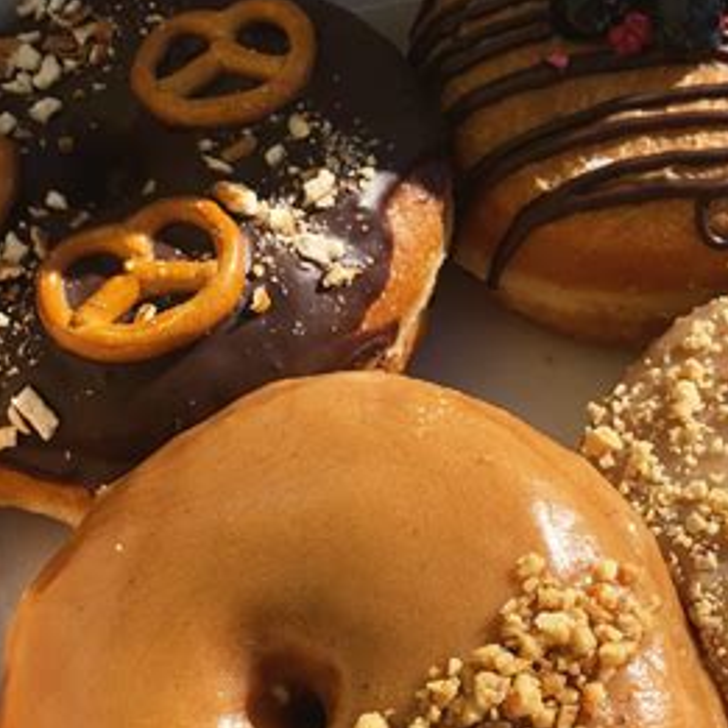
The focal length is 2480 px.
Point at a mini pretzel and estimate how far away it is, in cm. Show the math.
Position in the image: (143, 283)
Edge pixels: (43, 322), (246, 244)
Size in pixels = √((246 - 43)² + (322 - 244)²) = 217 px
Actual size ≈ 3.3 cm
Depth = focal length × actual size / size in pixels = 2480 × 3.3 / 217 = 37.7 cm
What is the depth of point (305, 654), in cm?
34.8
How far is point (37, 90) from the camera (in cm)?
40.6
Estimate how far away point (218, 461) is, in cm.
35.8
